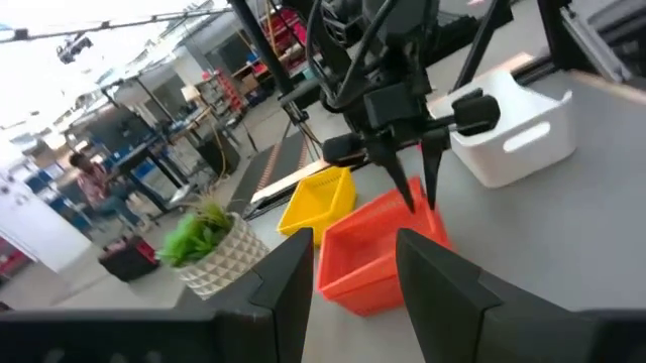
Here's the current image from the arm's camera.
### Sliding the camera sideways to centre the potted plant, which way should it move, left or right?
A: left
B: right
A

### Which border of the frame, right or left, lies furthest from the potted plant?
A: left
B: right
B

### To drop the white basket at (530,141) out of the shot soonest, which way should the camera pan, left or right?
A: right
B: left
B

